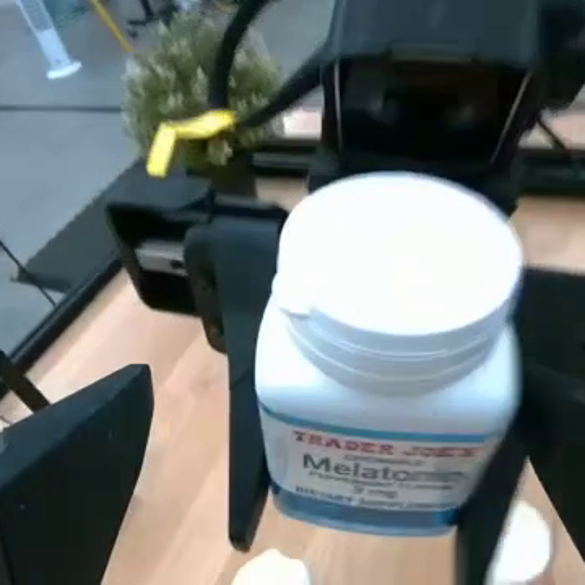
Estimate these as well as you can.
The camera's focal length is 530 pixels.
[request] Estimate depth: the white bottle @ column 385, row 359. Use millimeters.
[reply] 81 millimeters
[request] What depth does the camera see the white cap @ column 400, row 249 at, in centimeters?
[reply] 9 centimeters
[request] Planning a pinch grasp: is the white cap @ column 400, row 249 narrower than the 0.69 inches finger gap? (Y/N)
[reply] N
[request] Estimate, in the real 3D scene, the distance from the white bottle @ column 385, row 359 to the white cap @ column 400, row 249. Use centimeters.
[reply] 2 centimeters
